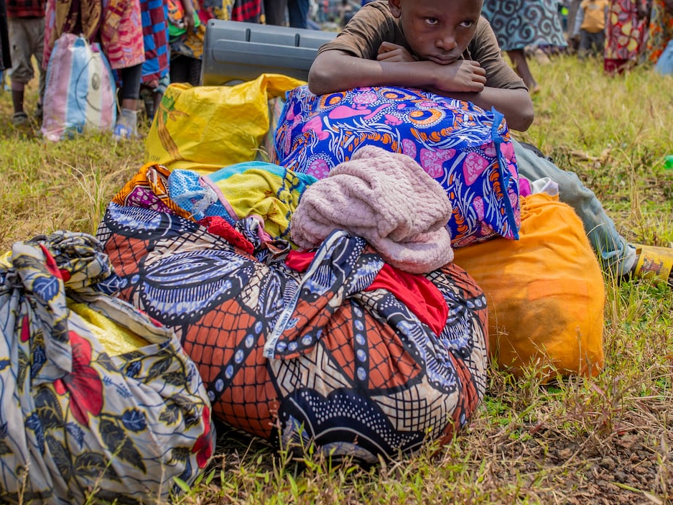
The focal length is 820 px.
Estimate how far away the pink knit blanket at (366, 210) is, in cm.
187.7
